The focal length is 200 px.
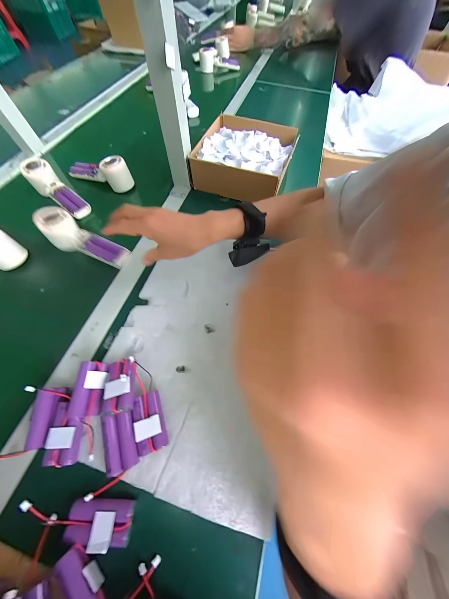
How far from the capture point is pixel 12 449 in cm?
25.1

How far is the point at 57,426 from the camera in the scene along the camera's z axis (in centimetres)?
23.8

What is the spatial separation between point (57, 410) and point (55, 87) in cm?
136.5

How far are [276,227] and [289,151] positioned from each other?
0.869 feet

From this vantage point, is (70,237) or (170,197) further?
(170,197)

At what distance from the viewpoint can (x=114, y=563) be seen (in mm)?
209

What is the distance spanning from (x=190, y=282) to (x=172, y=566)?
34.7 cm

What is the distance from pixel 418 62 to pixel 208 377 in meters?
1.75

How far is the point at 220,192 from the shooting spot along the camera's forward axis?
0.46m

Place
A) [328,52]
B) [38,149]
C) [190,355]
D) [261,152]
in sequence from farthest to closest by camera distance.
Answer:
[328,52]
[38,149]
[261,152]
[190,355]

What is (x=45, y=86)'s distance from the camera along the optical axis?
0.87 meters

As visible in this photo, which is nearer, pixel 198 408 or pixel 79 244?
pixel 198 408

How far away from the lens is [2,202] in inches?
17.20

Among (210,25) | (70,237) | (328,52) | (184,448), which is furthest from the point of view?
(210,25)

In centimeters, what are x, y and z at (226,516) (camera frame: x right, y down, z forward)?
(0.2, 24.9, 22.3)

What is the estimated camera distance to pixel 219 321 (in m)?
0.33

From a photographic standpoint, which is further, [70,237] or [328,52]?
[328,52]

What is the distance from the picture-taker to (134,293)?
1.128 feet

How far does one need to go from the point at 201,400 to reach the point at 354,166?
3.076 ft

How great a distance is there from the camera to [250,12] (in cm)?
118.5

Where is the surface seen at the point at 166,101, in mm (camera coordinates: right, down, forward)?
(-100, -339, 334)

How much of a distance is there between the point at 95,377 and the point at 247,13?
2.05 metres

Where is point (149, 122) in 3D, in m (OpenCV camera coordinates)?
(-0.270, -0.636, 0.703)
